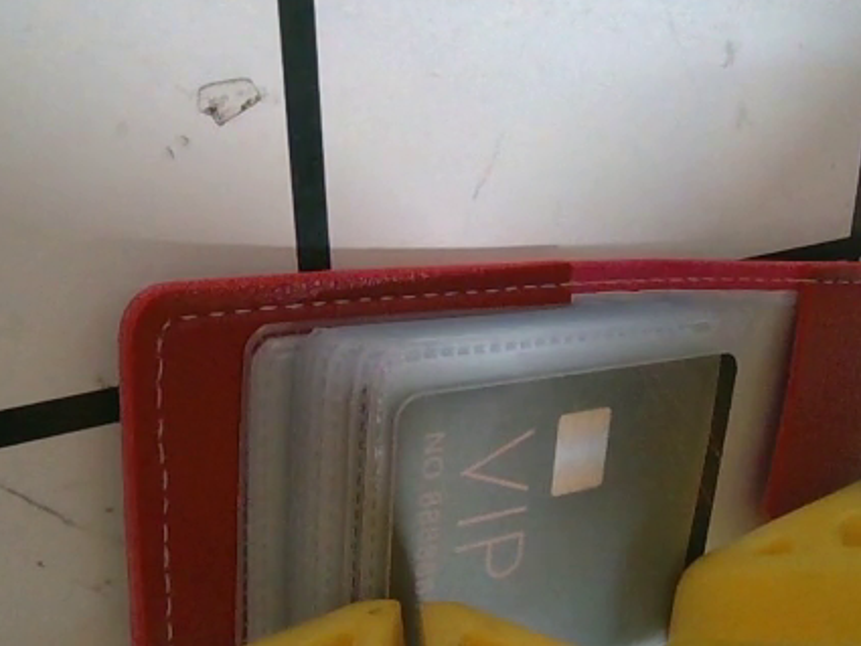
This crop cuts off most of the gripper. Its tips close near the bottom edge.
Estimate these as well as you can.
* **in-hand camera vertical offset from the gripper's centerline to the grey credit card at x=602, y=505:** up by 8mm
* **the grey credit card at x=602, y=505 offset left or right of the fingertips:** right by 25mm
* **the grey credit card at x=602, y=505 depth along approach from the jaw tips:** 14mm
